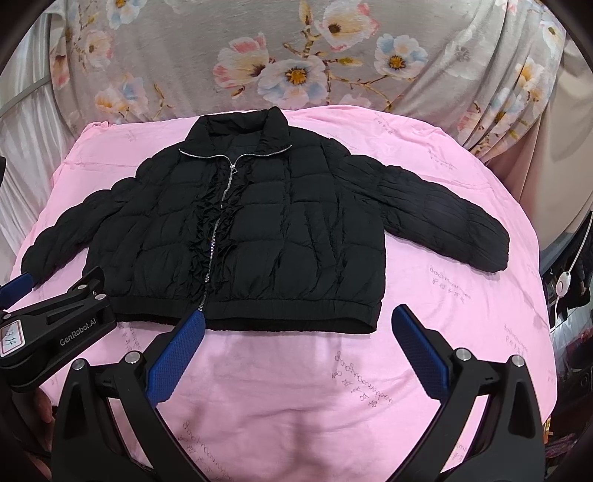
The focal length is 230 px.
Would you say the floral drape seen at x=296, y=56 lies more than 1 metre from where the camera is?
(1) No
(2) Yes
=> 1
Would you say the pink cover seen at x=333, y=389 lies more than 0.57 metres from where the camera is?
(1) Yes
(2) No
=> 2
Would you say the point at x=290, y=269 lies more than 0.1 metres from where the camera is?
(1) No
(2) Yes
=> 2
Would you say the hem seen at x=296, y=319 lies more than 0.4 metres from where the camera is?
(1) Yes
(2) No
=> 2
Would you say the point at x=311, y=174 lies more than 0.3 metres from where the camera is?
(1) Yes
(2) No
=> 1
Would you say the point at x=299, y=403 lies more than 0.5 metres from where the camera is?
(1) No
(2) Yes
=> 1
